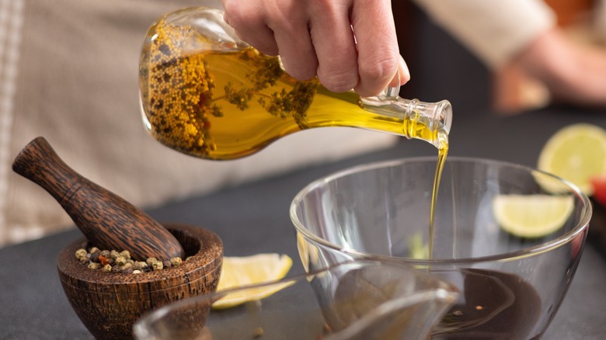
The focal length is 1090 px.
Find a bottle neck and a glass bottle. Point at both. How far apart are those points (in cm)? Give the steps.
Bottle neck: pixel (413, 116), depth ≈ 60.8 cm
Glass bottle: pixel (251, 93), depth ≈ 63.7 cm
Offset in the image plane ≈ 9.3 cm
Depth offset = 63.7 − 60.8 = 2.9 cm
Distance = √(offset in the image plane² + depth offset²) = √(9.3² + 2.9²) = 9.7 cm
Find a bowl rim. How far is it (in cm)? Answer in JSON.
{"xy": [445, 261], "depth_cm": 52.9}
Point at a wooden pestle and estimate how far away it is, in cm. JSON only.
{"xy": [96, 206], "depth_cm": 61.4}
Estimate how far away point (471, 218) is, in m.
0.69
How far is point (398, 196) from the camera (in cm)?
68.9
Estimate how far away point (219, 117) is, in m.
0.64
